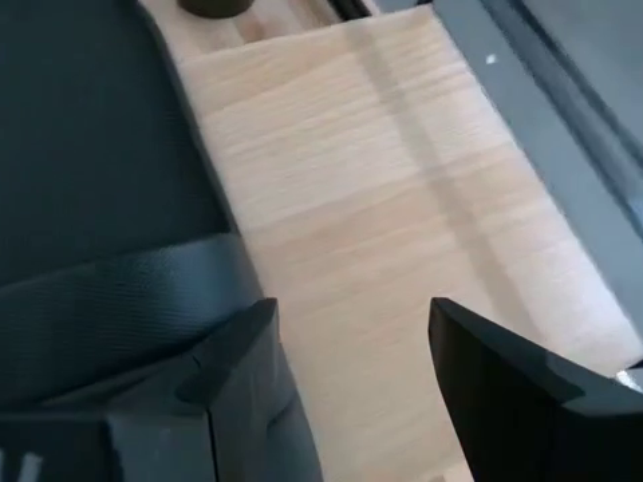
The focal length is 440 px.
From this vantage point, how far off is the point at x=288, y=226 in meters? 0.167
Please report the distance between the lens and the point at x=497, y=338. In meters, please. 0.081
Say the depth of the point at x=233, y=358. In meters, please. 0.071
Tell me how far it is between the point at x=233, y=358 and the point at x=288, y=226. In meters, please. 0.099
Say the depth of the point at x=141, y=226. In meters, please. 0.138
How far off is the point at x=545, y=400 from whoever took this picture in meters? 0.062
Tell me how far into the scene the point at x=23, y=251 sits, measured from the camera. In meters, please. 0.133
